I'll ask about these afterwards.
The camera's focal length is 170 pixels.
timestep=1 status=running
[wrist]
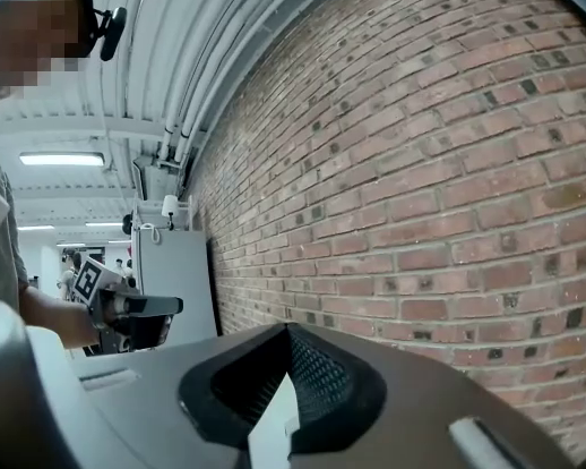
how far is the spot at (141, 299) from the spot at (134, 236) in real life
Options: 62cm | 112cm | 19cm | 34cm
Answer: 112cm
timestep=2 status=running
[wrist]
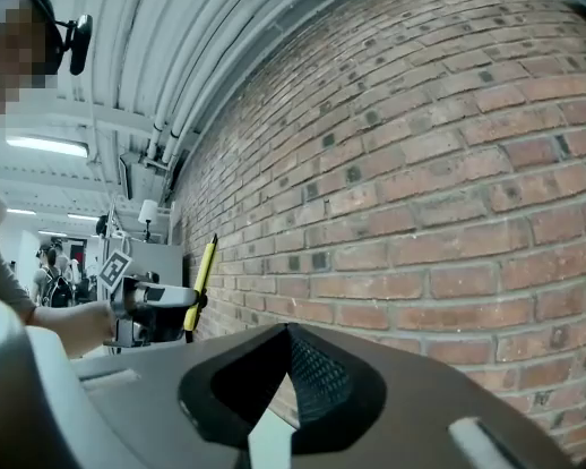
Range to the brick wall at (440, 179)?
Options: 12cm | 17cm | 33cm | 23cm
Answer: 23cm
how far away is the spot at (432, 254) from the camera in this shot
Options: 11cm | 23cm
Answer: 23cm
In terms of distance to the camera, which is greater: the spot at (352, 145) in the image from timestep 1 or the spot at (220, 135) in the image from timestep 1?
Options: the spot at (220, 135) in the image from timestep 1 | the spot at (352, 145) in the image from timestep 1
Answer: the spot at (220, 135) in the image from timestep 1
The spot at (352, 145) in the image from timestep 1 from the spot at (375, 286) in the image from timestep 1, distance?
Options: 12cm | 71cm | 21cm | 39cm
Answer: 39cm
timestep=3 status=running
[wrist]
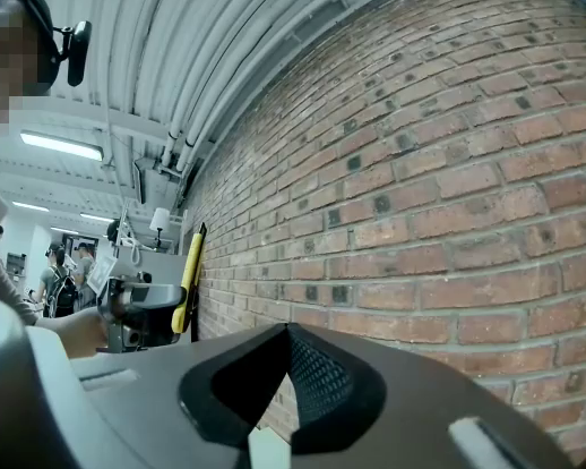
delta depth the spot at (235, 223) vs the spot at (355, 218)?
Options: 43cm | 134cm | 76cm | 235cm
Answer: 43cm
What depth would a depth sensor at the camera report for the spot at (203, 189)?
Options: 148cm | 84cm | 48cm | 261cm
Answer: 148cm
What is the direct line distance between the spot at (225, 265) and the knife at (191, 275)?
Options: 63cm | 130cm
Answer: 63cm
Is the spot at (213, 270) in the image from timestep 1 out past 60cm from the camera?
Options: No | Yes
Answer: Yes
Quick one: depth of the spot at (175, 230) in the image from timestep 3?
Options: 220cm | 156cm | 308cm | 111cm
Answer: 156cm
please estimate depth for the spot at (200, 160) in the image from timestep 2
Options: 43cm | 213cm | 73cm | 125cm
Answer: 125cm
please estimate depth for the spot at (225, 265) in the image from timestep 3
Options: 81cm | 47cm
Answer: 81cm
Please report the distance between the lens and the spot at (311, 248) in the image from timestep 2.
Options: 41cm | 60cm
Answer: 41cm
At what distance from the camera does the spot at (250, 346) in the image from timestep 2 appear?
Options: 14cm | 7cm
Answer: 7cm
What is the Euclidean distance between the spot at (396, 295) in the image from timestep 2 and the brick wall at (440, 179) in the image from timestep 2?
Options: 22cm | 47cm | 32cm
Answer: 22cm
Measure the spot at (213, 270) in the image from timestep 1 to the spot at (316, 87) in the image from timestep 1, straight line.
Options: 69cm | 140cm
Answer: 140cm
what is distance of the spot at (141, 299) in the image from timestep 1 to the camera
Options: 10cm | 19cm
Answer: 19cm
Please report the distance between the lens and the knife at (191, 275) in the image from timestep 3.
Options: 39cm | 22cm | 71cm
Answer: 22cm
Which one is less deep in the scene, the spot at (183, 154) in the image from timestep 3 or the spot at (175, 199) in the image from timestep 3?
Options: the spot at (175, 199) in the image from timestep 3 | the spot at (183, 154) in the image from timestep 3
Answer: the spot at (183, 154) in the image from timestep 3
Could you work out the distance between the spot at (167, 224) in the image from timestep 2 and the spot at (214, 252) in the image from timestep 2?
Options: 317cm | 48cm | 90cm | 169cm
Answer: 169cm
